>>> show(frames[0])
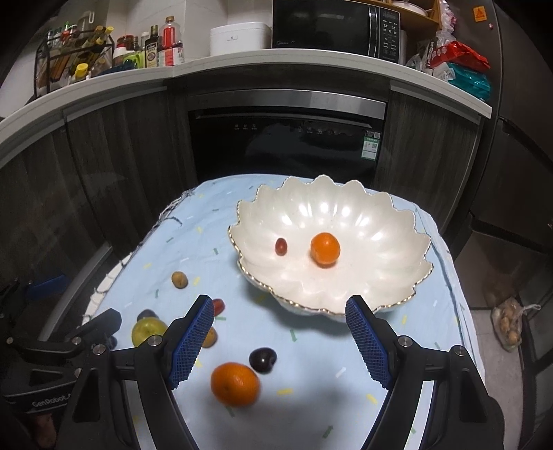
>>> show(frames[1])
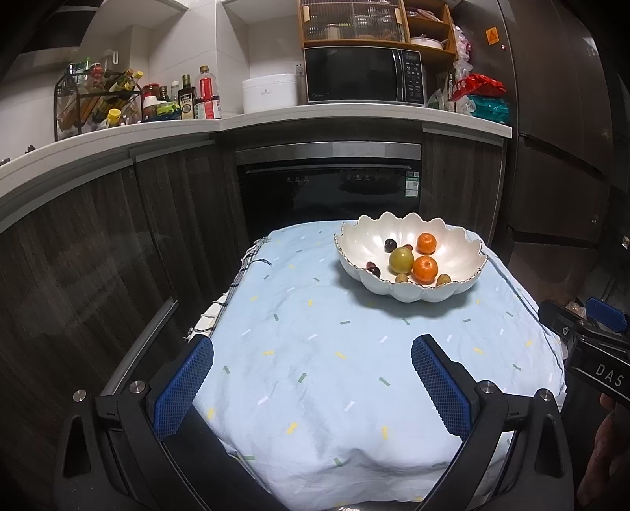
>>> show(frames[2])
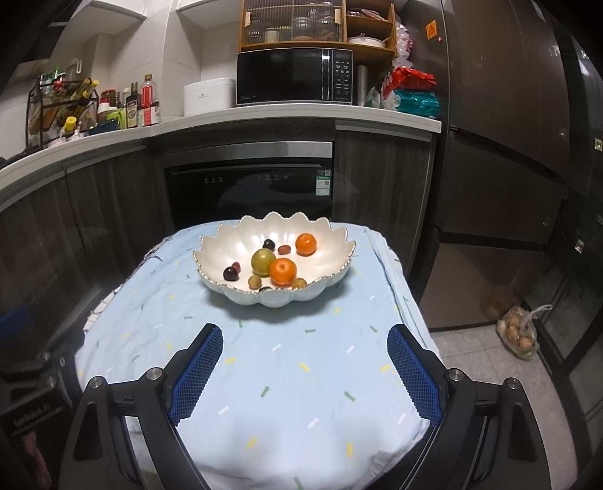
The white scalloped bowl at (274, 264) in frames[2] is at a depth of 387mm.
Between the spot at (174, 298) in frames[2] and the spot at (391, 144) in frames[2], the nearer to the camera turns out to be the spot at (174, 298) in frames[2].
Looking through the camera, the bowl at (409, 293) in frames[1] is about 310mm away.
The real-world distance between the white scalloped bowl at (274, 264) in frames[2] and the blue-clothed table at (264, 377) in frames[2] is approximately 191mm.
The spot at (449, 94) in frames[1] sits 645mm from the camera.
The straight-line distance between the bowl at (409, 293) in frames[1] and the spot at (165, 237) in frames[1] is 488mm.
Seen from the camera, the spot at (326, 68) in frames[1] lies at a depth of 649mm.
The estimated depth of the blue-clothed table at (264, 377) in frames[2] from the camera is 248mm.
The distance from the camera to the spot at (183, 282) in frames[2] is 401mm.
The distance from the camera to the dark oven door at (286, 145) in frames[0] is 570mm.
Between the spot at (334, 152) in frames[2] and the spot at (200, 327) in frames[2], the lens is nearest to the spot at (200, 327) in frames[2].
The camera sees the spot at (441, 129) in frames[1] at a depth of 566mm.
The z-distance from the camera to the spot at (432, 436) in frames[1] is 179mm.
